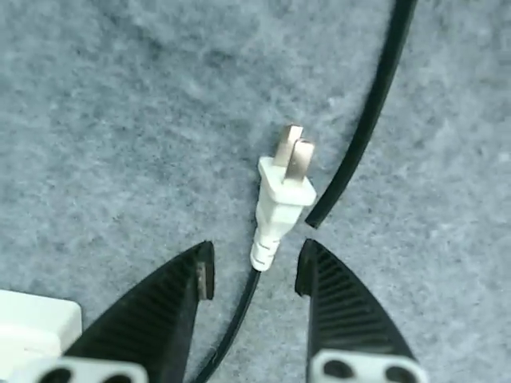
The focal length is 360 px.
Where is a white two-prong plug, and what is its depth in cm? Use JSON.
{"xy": [286, 191], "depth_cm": 12.7}
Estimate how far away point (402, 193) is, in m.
0.14
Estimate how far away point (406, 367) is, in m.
0.07
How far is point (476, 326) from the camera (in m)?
0.17
